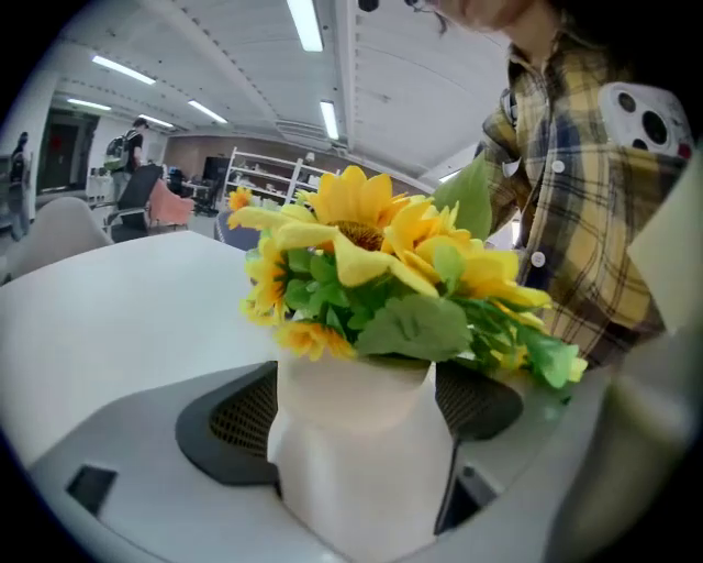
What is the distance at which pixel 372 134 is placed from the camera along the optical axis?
9.364 ft

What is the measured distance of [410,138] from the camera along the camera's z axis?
253.0 cm

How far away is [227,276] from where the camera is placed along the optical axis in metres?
0.259

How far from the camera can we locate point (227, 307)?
202 millimetres
